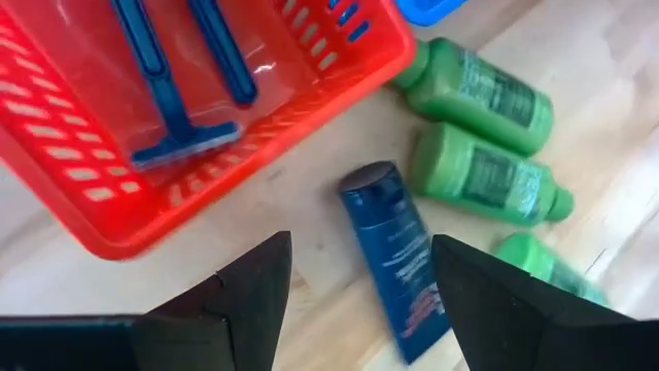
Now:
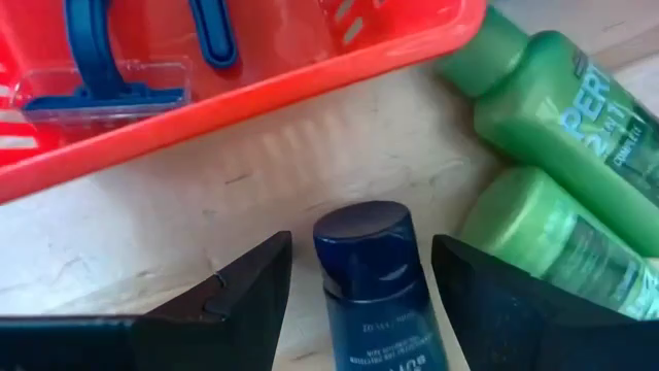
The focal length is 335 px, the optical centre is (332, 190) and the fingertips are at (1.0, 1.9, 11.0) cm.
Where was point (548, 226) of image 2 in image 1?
[459, 157]
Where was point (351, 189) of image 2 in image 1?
[344, 160]
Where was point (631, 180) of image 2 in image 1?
[505, 113]
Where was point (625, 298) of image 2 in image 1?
[511, 184]
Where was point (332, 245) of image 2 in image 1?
[353, 190]
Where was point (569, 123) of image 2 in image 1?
[464, 91]
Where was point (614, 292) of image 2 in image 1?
[504, 183]
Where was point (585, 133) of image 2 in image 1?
[473, 95]
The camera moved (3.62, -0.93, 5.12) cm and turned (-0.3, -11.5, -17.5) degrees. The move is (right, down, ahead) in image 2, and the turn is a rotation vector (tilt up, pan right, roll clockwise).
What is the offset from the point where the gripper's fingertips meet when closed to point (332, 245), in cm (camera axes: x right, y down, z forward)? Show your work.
Match in image 1: (353, 190)
Lens distortion: small
Without the rotation = (353, 190) rotated by (0.3, 11.5, 17.5) degrees = (420, 205)
Parallax in x = 420 - 332 = 88 px
Pixels from centre = 420 - 332 = 88 px
Depth = (focal length * move right - pixels from centre * move ahead) / parallax = (335 * 3.62 - 88 * 5.12) / 88 = (1212.7 - 450.56) / 88 = 762.14 / 88 = 8.7 cm
Right of the camera = (x - centre x) * depth / focal length = (332 - 332) * 8.7 / 335 = 0.0 cm
Down from the camera = (y - centre y) * depth / focal length = (245 - 190) * 8.7 / 335 = 1.4 cm
From the fingertips = (right, down, depth) - fingertips = (0.0, 1.4, 8.7) - (1.0, 1.9, 11.0) = (-1.0, -0.5, -2.3) cm
Would closing now pinch that exact spot? maybe
